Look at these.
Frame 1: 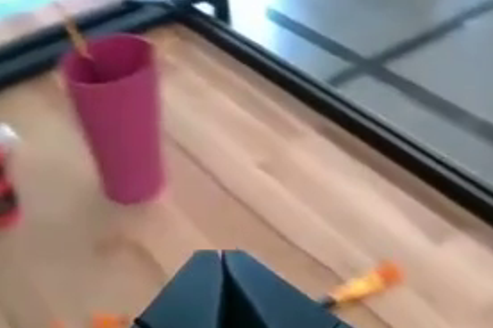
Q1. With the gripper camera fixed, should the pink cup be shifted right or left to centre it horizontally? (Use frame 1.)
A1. Right.

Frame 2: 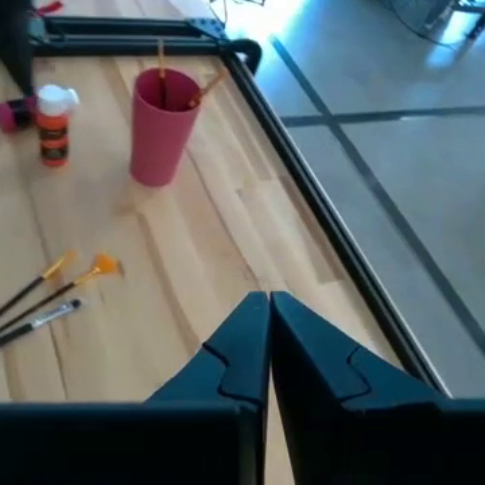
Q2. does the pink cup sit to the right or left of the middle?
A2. Left.

